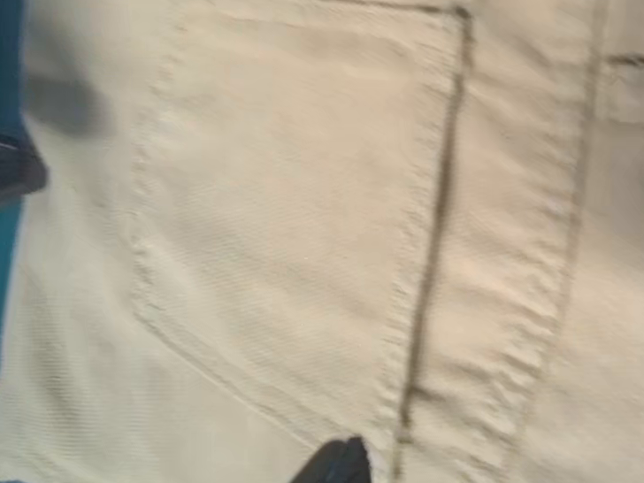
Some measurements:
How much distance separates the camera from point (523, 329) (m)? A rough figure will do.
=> 0.17 metres
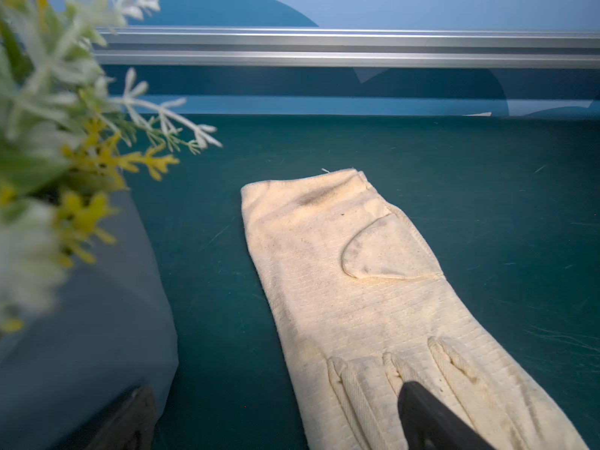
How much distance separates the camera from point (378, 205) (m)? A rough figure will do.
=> 0.25 metres
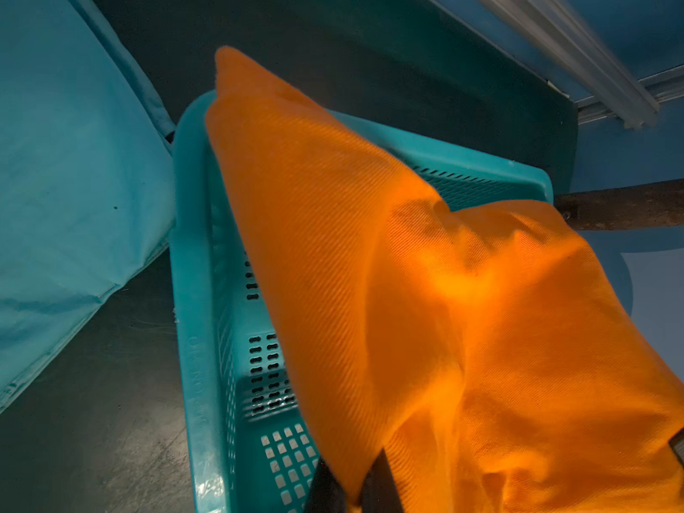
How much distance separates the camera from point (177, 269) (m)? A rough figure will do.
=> 0.14 metres
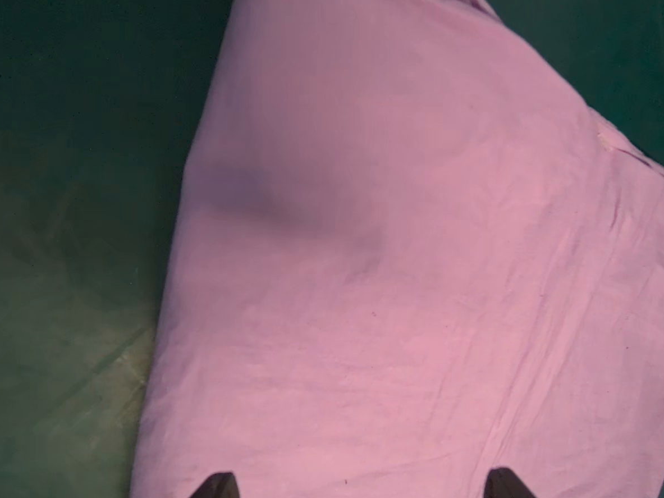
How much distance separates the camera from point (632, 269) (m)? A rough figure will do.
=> 0.22 metres
